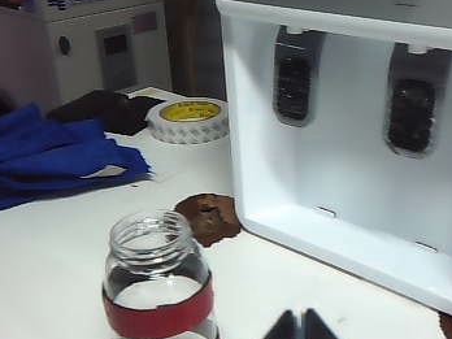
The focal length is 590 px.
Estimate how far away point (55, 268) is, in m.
0.507
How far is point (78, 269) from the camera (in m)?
0.504
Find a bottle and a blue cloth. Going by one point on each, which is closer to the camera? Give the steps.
Bottle: at (157, 298), depth ≈ 31.7 cm
Blue cloth: at (22, 157), depth ≈ 64.8 cm
Compare the depths: 31.7 < 64.8
Answer: bottle
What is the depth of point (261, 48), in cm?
47.0
